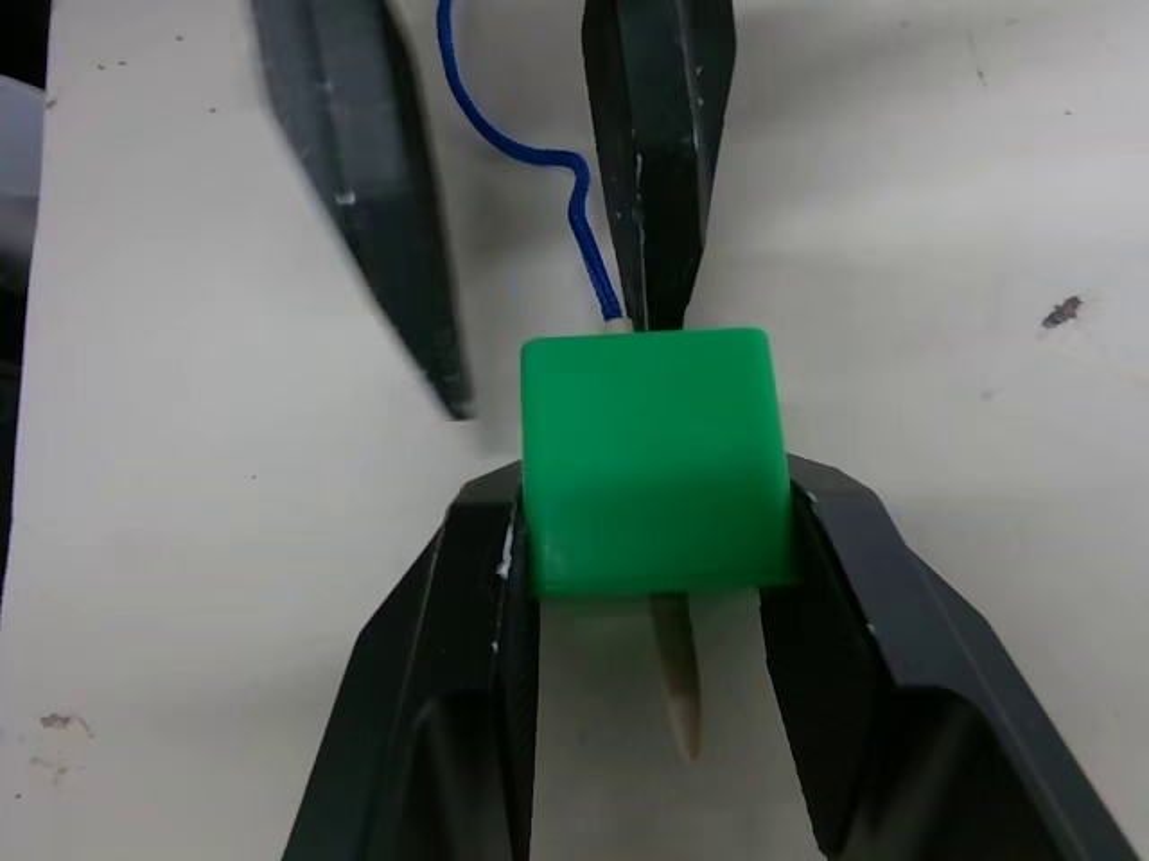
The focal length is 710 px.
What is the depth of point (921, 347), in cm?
10.1
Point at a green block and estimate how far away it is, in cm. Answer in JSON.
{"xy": [656, 479], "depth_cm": 7.4}
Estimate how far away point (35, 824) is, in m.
0.089
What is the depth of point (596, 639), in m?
0.088
